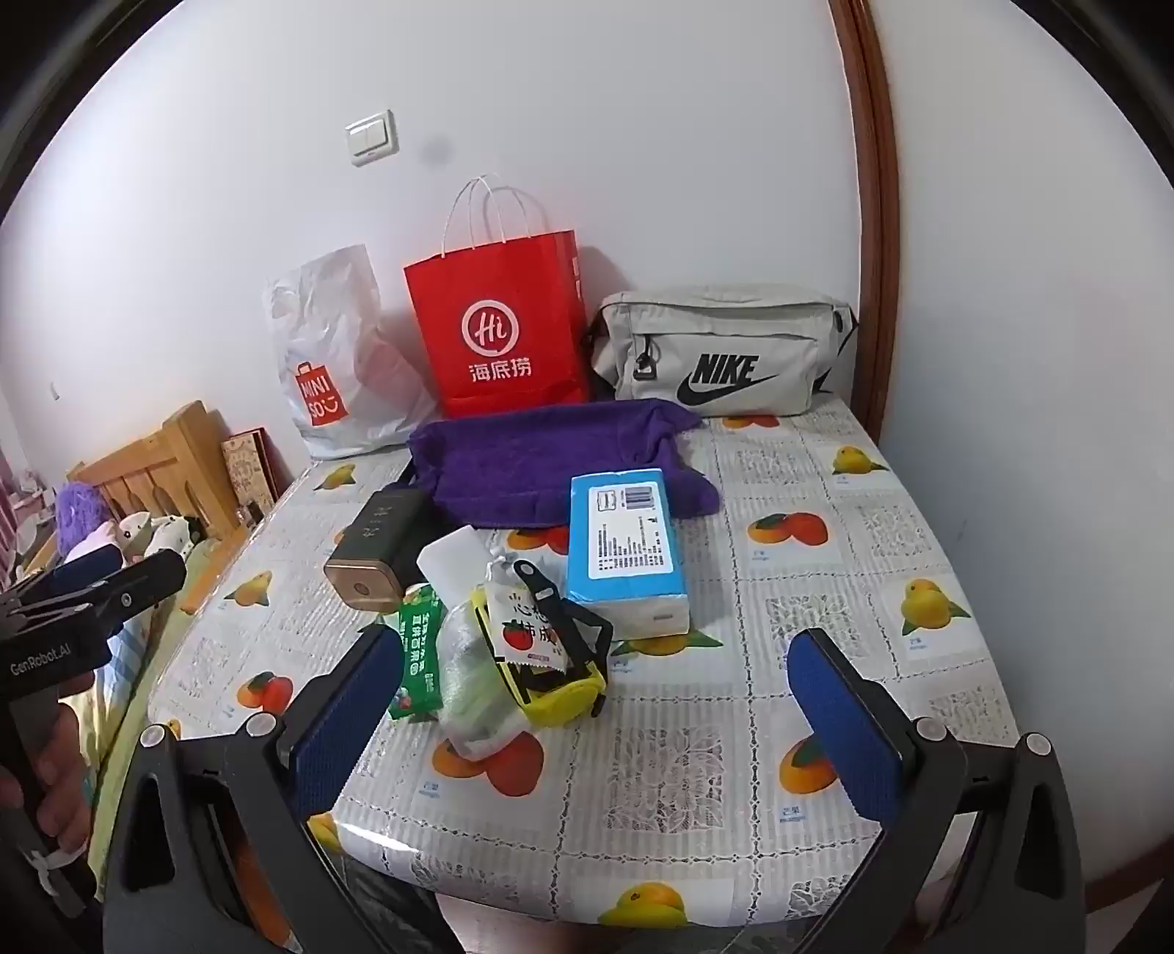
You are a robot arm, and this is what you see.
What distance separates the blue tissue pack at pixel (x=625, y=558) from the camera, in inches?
around 13.7 inches
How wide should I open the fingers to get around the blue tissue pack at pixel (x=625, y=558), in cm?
around 8.7 centimetres
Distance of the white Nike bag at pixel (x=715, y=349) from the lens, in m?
around 0.570 metres
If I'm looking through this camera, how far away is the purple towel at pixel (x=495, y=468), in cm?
around 58.0 centimetres
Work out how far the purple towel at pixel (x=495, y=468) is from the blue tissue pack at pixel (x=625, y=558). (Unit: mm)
around 291 millimetres
